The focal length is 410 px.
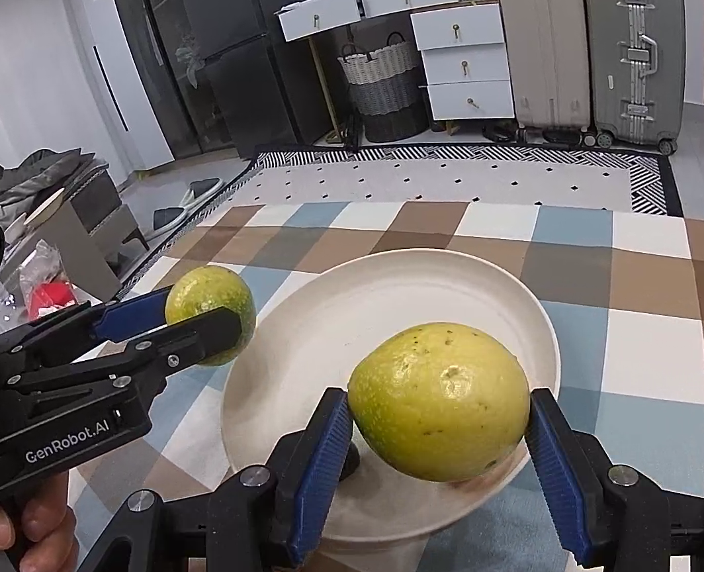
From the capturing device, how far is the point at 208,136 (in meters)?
2.75

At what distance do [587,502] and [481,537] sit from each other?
145mm

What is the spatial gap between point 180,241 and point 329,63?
1.93 meters

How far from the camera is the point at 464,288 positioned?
294mm

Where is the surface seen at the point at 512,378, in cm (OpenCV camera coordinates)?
(4.3, 2.6, 10.3)

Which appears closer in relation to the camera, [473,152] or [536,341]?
[536,341]

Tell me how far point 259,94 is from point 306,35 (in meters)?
0.48

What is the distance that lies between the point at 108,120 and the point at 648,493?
4310 millimetres

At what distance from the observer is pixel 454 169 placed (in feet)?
5.42

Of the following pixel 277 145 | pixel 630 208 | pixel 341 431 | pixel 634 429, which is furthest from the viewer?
pixel 277 145

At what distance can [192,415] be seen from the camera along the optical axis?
309 mm

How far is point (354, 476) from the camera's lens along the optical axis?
22.6cm

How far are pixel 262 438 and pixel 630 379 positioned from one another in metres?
0.24

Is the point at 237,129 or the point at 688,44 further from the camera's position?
the point at 237,129

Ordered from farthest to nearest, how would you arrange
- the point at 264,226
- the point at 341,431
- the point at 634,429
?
the point at 264,226 > the point at 634,429 > the point at 341,431

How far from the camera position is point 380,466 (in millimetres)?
222

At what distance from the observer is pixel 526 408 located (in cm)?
10.1

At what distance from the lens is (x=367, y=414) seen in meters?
0.11

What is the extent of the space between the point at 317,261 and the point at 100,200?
1860 mm

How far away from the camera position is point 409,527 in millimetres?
173

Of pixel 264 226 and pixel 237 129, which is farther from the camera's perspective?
pixel 237 129

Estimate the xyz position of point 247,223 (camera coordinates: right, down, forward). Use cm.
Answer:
(-14.3, -8.4, 53.6)

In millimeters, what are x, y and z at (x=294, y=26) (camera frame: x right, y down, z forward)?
(-365, -1329, 1790)
